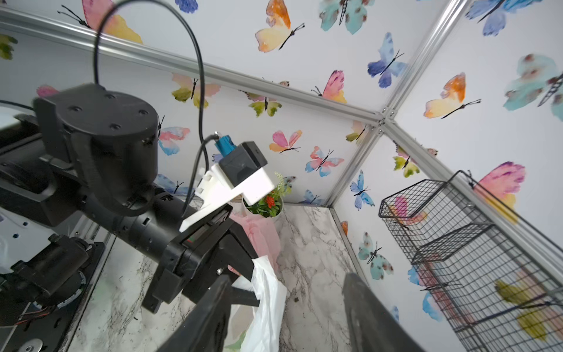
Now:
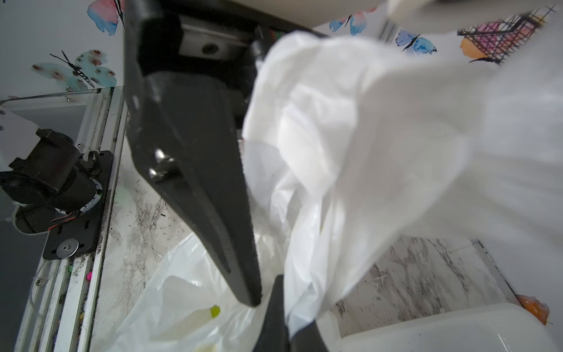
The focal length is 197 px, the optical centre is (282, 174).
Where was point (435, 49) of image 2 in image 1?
[373, 204]
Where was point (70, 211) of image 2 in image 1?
[46, 305]
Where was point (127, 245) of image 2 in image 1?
[89, 350]
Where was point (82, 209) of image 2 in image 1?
[59, 305]
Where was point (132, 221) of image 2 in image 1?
[103, 322]
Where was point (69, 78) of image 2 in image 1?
hidden
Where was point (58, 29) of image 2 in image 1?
hidden
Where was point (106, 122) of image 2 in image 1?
hidden
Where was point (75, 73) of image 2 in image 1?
hidden
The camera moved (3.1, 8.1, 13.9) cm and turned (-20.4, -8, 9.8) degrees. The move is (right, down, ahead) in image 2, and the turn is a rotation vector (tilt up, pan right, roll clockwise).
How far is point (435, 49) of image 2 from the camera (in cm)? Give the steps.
In image 1: (373, 204)
Lens distortion: small, but non-square pixels can throw off triangulation
Depth by eye: about 47.8 cm
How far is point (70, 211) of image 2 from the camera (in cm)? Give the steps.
In image 1: (46, 305)
Lens distortion: small, but non-square pixels can throw off triangulation
Depth by eye: about 34.9 cm
